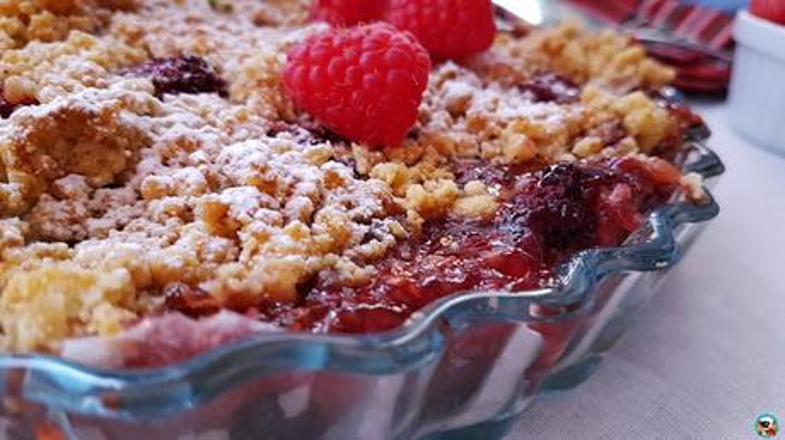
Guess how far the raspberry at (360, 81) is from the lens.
21.2 centimeters.
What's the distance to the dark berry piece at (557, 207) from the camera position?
20.1 centimeters.
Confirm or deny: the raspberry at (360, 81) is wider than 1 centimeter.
Yes.
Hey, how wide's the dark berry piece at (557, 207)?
1.6 centimeters.
